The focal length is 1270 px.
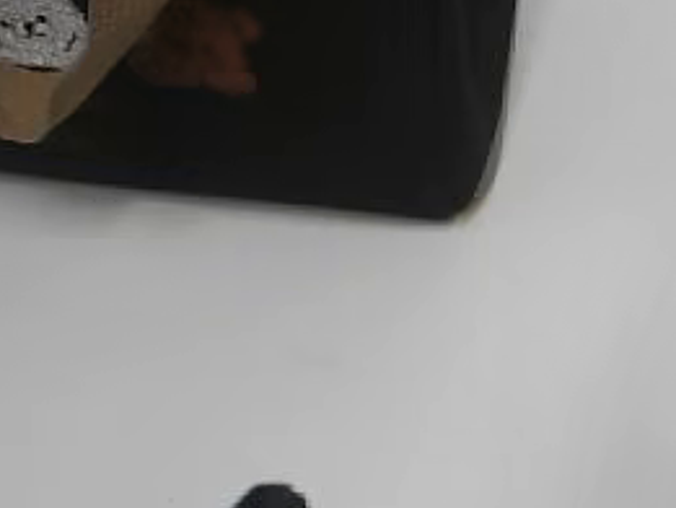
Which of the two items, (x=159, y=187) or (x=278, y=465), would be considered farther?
(x=159, y=187)

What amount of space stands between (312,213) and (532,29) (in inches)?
4.49

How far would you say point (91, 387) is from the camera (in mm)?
391

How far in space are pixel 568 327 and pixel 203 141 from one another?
0.13 m

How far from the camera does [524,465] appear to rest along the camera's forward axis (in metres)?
0.36

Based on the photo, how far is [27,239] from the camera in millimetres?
427

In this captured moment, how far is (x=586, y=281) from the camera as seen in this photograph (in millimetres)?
397

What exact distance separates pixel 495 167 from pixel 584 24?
0.251 ft

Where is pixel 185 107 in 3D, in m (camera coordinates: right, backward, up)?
(-0.045, -0.395, 0.043)

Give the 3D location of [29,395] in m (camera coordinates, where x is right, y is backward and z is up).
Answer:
(-0.089, -0.392, -0.042)

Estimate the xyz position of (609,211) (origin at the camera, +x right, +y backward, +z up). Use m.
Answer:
(0.089, -0.413, 0.015)

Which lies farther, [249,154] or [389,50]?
[249,154]

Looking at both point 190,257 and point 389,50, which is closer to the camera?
point 389,50

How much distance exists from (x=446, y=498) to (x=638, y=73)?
0.18m

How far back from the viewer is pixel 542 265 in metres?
0.40

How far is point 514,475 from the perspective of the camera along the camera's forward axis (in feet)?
1.18

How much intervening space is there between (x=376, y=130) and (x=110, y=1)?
85 millimetres

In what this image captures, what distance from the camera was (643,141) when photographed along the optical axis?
0.43 metres

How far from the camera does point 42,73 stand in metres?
0.40

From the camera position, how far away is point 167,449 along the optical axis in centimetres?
37.6

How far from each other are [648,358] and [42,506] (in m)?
0.18
